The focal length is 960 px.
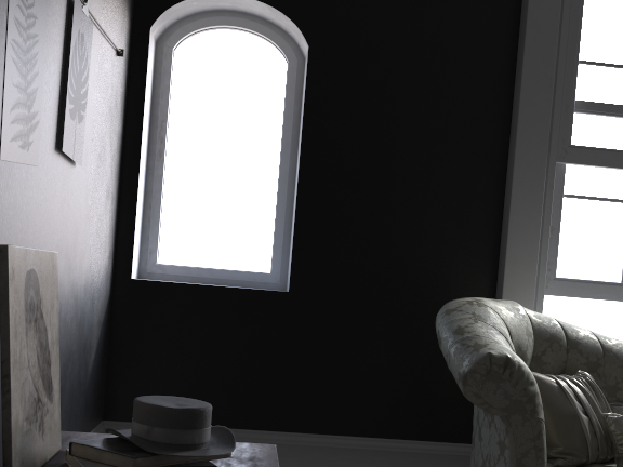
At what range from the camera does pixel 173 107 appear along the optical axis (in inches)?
216

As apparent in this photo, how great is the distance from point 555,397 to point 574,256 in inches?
52.4

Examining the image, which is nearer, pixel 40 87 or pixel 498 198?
pixel 40 87

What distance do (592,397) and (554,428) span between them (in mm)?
293

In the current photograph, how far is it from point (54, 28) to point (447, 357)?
1869 millimetres

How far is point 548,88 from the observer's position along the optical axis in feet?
16.9

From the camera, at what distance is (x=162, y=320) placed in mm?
5095

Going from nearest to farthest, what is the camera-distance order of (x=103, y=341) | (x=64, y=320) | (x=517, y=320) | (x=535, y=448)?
1. (x=535, y=448)
2. (x=64, y=320)
3. (x=517, y=320)
4. (x=103, y=341)

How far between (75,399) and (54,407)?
218 centimetres

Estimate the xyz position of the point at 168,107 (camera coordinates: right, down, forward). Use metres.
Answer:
(-0.79, -0.69, 5.45)

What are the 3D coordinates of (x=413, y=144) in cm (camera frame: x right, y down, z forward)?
(55, -48, 523)

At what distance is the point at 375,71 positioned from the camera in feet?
17.2

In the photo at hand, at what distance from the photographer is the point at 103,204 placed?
4.60 metres

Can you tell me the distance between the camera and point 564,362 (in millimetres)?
4481

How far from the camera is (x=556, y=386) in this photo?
4.14 metres

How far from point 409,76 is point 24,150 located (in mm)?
2709

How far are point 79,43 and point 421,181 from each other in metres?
2.15

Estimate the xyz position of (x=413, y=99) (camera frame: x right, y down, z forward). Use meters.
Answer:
(0.55, -0.72, 5.24)

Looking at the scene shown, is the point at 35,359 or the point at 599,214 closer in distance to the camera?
the point at 35,359

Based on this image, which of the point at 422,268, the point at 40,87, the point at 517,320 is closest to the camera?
the point at 40,87

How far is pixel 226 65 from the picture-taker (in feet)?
18.1

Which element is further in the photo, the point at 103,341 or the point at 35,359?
the point at 103,341

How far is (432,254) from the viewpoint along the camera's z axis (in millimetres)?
5203
